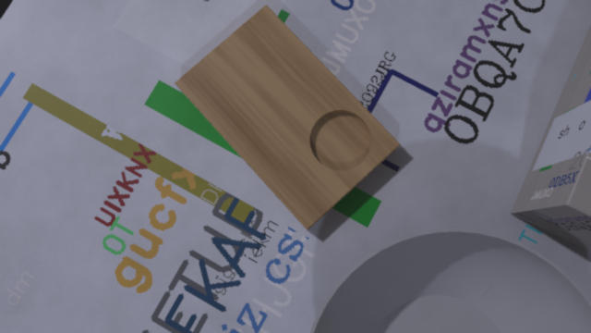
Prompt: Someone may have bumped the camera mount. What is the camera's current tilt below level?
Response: Roughly 81°.

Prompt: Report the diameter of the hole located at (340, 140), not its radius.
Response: Roughly 0.037 m.

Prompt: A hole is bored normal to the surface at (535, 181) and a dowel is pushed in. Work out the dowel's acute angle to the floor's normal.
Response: Roughly 90°.

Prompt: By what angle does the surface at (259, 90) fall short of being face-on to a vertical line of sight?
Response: Roughly 0°.

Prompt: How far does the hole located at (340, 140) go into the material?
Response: Roughly 0.005 m.

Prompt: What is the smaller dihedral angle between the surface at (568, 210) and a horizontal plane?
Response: Roughly 89°.

